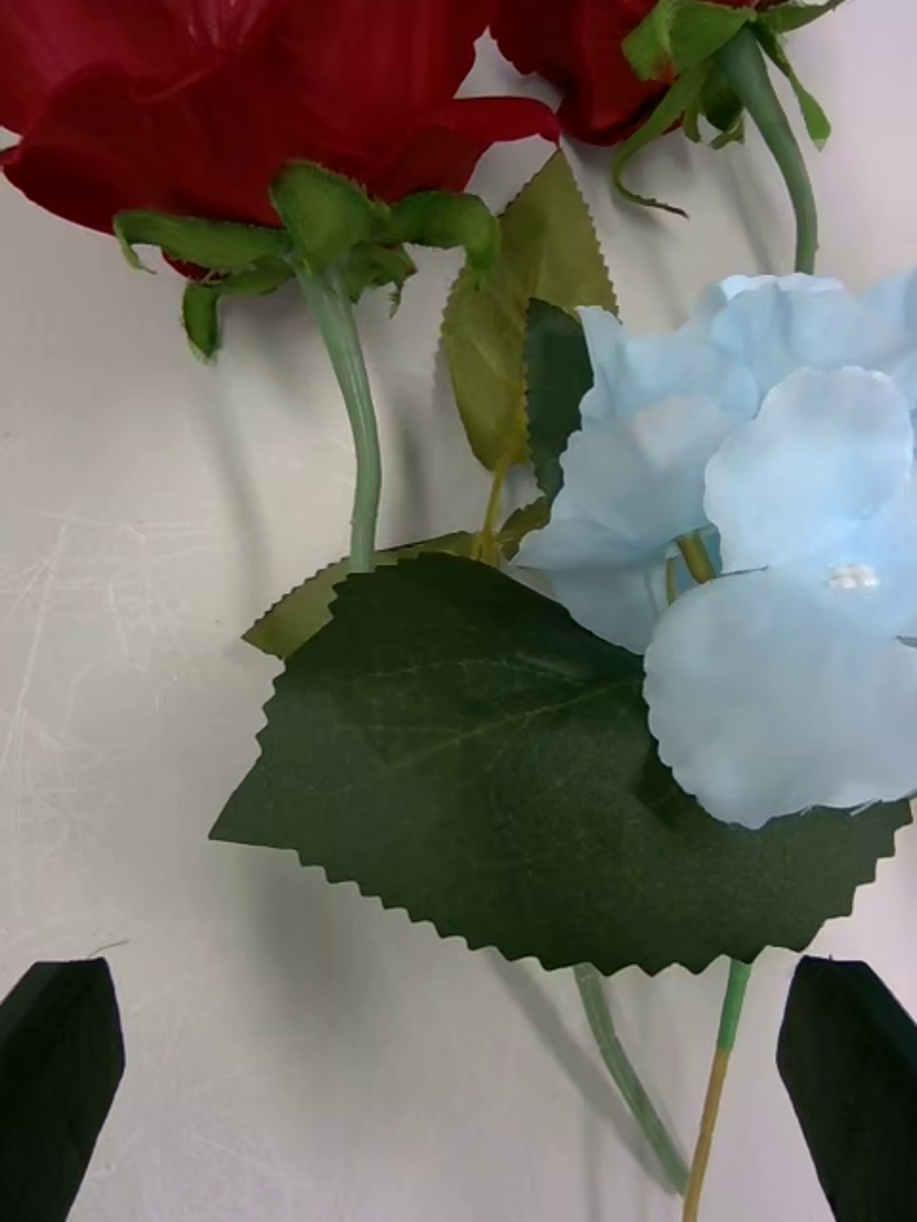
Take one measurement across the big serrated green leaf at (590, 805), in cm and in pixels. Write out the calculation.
Physical size ≈ 8.5 cm
Opposite edges: (281, 674), (845, 914)
Apparent size = √((845 - 281)² + (914 - 674)²) = 613 px
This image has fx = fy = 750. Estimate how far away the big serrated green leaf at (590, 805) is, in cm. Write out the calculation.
Distance = focal length × physical size / apparent size = 750 × 8.5 / 613 = 10.4 cm
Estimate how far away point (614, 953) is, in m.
0.10
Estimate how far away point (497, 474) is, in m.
0.17
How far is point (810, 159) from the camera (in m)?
0.21
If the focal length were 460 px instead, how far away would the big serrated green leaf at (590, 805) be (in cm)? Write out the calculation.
Distance = focal length × physical size / apparent size = 460 × 8.5 / 613 = 6.4 cm
